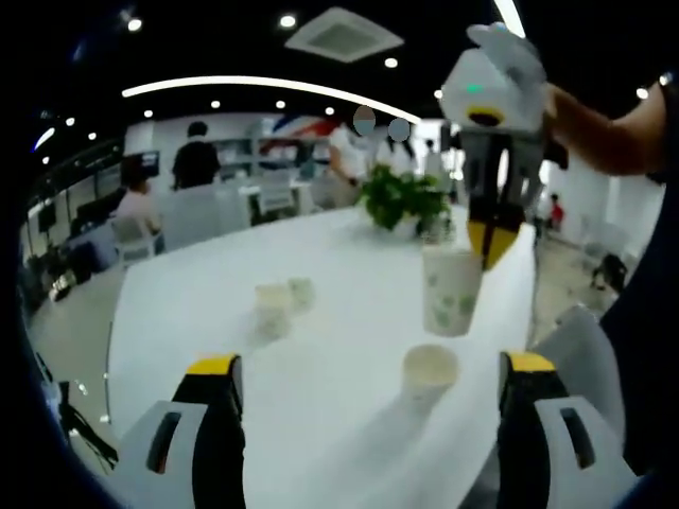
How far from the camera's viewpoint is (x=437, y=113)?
4961 millimetres

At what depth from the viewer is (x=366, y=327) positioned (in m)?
0.444

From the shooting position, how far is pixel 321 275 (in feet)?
2.098

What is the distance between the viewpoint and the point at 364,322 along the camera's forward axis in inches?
17.98

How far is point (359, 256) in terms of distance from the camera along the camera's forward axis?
0.777m

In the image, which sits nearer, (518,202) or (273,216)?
(518,202)

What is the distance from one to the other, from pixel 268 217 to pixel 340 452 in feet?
10.038

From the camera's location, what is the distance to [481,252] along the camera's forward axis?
185 mm

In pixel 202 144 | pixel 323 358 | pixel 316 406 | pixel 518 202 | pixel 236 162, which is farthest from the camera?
pixel 236 162

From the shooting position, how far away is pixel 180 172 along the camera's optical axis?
149.7cm

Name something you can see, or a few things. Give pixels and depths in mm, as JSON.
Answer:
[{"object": "green plant", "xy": [401, 199], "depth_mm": 794}, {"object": "white table", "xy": [318, 403], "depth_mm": 277}, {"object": "paper cup", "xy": [452, 290], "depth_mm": 193}]

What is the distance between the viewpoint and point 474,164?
0.549 ft

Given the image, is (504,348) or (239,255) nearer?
(504,348)

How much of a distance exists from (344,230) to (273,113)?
540.0cm

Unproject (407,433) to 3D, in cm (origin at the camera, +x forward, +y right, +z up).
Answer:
(23.5, 6.1, -23.1)

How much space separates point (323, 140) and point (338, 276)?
6.118 metres

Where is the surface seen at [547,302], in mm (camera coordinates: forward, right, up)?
(1989, 2205, -495)

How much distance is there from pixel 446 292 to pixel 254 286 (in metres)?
0.516
